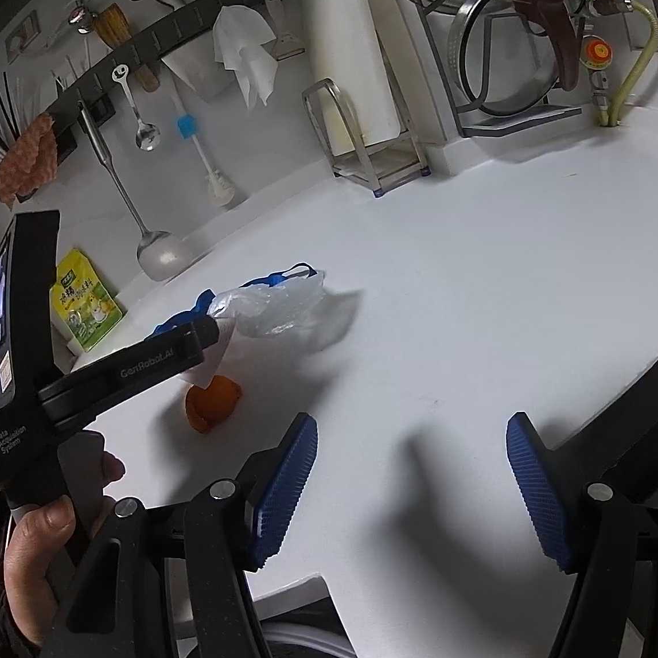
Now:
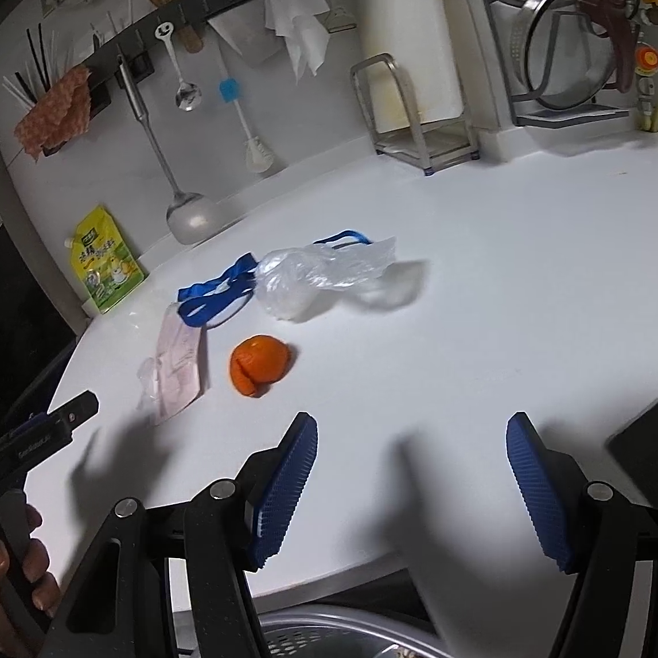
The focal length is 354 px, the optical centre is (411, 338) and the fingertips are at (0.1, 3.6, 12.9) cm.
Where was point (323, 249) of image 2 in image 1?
[261, 290]
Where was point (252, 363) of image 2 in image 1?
[205, 403]
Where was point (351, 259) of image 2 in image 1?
[284, 300]
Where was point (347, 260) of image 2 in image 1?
[280, 301]
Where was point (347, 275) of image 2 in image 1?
[281, 316]
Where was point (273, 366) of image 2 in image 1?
[224, 405]
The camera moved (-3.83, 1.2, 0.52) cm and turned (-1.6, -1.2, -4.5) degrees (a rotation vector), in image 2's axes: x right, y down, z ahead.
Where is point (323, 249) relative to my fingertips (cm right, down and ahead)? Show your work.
Match in image 1: (261, 290)
Lens distortion: too large to triangulate
Estimated depth ≈ 23.2 cm
Right of the camera ≈ -6.0 cm
Down from the camera ≈ -6.2 cm
From the fingertips = (right, down, depth) - fingertips = (-6.0, -6.2, 23.2) - (0.1, 3.6, 12.9) = (-6.1, -9.8, 10.3) cm
If I closed now, would that point be between the fingertips? no
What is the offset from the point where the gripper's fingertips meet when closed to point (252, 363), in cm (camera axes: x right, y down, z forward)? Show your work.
Match in image 1: (205, 403)
Lens distortion: too large to triangulate
Estimated depth ≈ 20.1 cm
Right of the camera ≈ -9.8 cm
Down from the camera ≈ 1.5 cm
From the fingertips = (right, down, depth) - fingertips = (-9.8, 1.5, 20.1) - (0.1, 3.6, 12.9) = (-9.9, -2.1, 7.2) cm
If I closed now, would that point be between the fingertips? no
